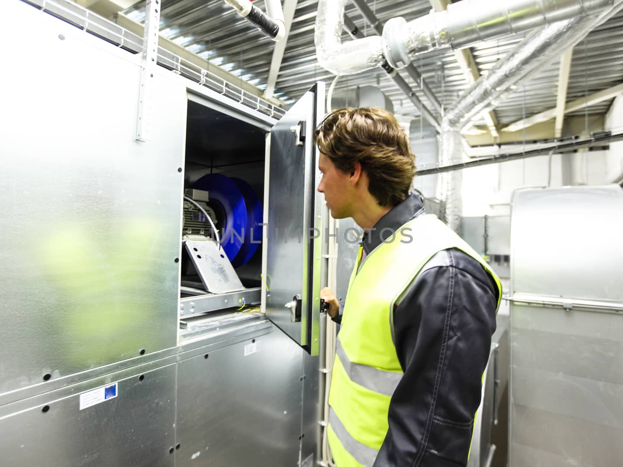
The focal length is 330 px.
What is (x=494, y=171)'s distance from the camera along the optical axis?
16.4ft

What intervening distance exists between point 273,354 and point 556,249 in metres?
1.57

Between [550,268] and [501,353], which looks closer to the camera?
[550,268]

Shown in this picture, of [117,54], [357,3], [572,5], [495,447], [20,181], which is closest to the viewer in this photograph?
[20,181]

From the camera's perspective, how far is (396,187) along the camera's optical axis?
0.75 m

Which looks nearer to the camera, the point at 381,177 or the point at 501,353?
the point at 381,177

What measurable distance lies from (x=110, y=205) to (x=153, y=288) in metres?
0.24

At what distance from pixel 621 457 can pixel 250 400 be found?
1802 millimetres

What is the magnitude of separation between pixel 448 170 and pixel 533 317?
1199 millimetres

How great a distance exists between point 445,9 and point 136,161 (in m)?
1.59

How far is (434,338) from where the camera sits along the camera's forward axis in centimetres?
51

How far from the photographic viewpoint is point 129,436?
831mm

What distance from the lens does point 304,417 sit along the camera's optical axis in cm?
144

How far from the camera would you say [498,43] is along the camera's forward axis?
2.33 m

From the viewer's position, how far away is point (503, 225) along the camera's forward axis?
3391mm

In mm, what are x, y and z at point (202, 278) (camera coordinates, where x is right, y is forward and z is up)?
(-423, 1261, -175)

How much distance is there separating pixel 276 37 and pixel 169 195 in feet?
2.69

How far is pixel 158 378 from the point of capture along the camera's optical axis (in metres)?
0.90

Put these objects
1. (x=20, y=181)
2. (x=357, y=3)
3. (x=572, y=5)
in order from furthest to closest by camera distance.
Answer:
(x=357, y=3)
(x=572, y=5)
(x=20, y=181)

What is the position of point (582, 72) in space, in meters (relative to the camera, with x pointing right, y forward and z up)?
(2.49, 3.01, 1.48)

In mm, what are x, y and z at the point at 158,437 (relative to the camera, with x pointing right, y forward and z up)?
(-422, 900, -564)

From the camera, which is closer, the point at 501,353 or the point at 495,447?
the point at 495,447

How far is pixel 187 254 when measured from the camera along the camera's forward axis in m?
1.47
